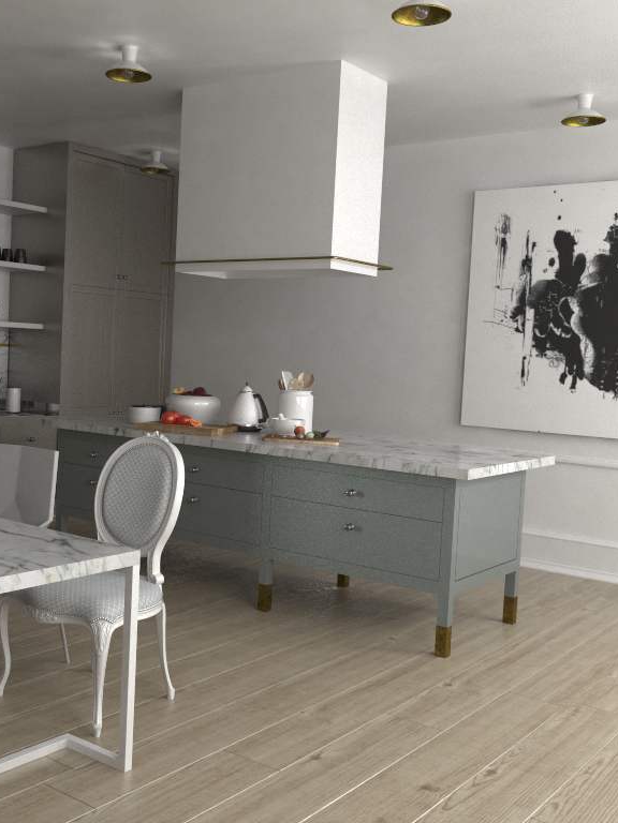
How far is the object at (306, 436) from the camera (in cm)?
417.1
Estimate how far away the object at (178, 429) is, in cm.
443.5
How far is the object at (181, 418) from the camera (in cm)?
442.3
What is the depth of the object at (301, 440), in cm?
420.3
